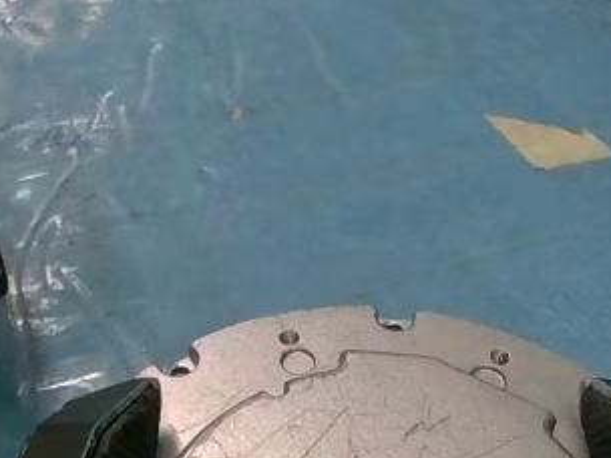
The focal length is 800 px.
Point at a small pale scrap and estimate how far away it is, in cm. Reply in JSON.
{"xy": [549, 147], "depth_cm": 23.9}
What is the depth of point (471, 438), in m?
0.095
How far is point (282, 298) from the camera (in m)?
0.196
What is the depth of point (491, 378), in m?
0.107
